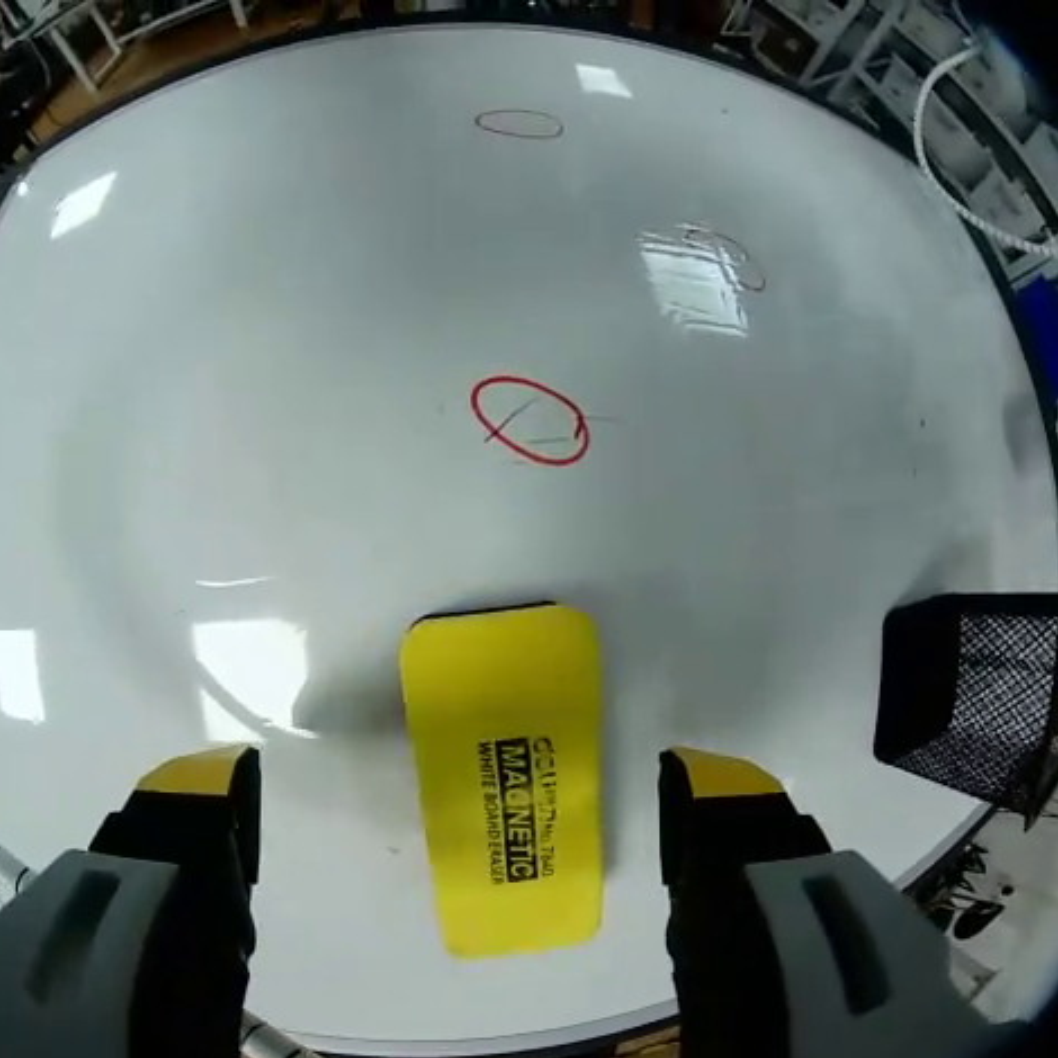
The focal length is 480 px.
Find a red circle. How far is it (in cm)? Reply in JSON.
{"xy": [516, 381], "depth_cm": 14.5}
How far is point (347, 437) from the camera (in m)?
0.143
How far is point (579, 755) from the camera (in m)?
0.111
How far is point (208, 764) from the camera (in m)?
0.078
